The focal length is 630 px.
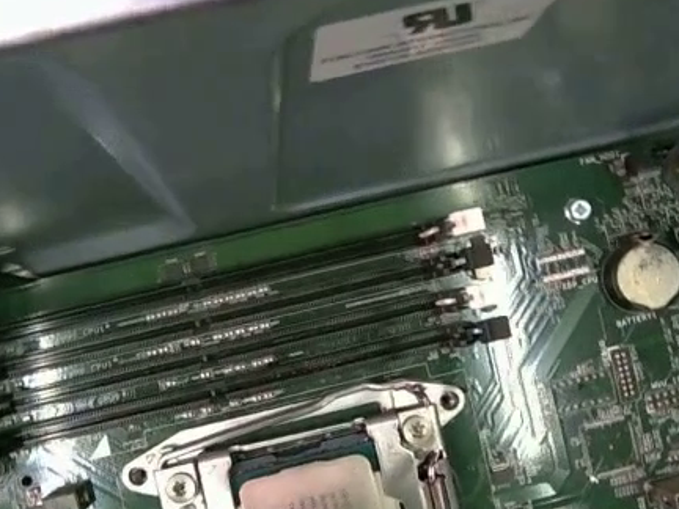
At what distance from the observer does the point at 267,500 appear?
16.9 cm

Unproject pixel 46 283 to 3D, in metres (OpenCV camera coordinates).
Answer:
(-0.085, 0.008, 0.174)

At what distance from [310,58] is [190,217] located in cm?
8.4

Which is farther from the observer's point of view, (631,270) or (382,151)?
(631,270)

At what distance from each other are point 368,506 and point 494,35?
0.434 ft

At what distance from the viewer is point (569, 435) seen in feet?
0.621

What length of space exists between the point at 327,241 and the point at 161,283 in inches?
1.97

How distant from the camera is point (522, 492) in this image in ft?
0.609

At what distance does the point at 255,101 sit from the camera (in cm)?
8.6

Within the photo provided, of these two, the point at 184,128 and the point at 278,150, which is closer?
the point at 184,128

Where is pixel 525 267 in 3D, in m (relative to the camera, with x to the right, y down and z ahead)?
(0.056, 0.004, 0.193)

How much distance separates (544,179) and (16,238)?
14.9 centimetres

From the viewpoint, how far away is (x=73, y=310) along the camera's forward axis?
17.3cm

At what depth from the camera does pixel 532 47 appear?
3.74 inches

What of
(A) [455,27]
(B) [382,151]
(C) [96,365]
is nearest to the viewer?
(A) [455,27]

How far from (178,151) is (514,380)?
5.17 inches

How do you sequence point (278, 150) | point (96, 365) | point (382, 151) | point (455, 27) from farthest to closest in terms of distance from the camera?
point (96, 365) → point (382, 151) → point (278, 150) → point (455, 27)

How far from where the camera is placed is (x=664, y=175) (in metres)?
0.201

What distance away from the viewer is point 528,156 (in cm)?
19.1

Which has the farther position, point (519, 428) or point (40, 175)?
point (519, 428)

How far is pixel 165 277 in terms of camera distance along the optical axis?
7.02 inches

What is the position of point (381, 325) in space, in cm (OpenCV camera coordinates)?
(1.2, 2.1, 18.4)
